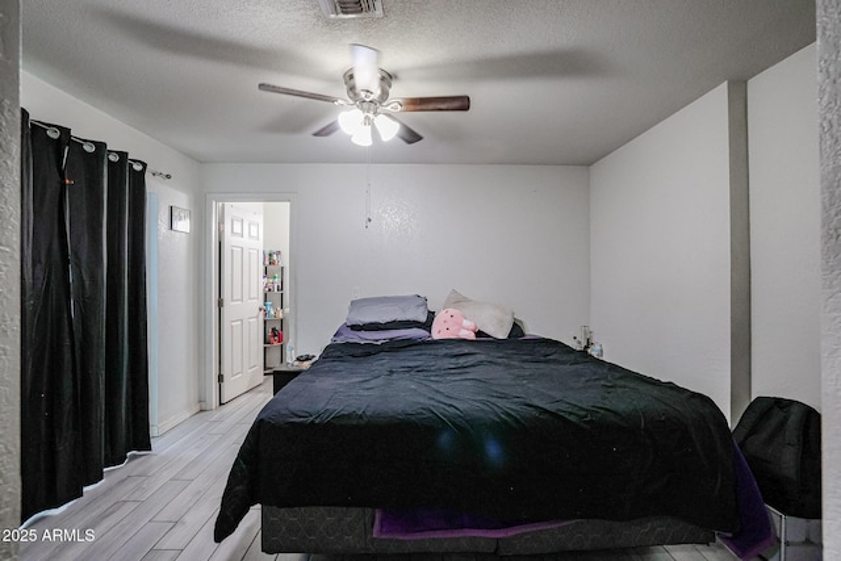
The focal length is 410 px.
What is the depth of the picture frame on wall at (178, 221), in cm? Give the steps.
Endpoints: (180, 207), (180, 233)
True size ≈ 22.1 cm
Apparent size = 233 - 207 = 26 px
Depth = focal length * true size / apparent size = 410 * 22.1 / 26 = 348.5 cm
